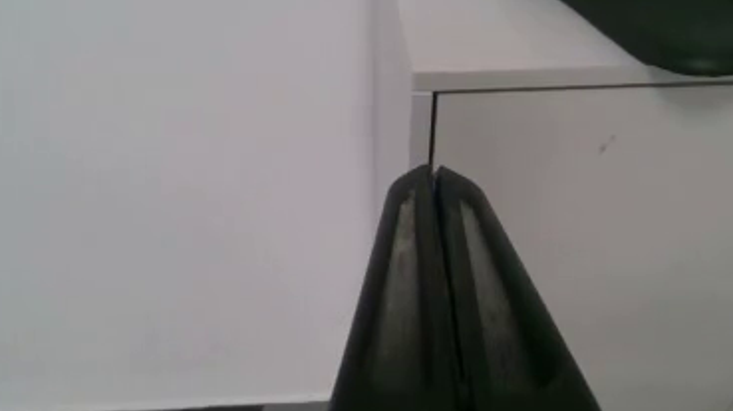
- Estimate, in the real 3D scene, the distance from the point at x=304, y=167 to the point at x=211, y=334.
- about 0.241m
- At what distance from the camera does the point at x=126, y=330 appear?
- about 0.671m
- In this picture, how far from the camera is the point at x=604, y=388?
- about 0.381m
